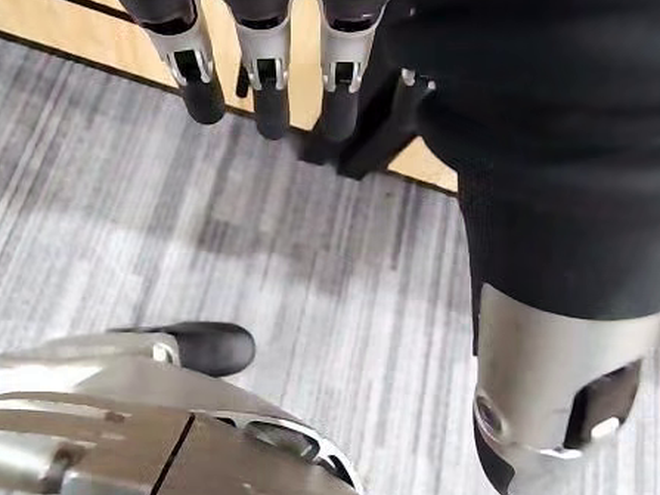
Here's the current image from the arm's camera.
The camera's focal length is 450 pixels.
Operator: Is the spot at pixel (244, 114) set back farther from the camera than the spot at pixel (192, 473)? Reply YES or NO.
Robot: YES
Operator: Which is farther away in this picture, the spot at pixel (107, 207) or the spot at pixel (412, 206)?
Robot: the spot at pixel (412, 206)
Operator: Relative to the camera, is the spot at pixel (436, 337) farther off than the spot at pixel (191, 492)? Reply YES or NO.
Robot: YES
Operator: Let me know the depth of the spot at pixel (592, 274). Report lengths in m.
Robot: 0.070 m
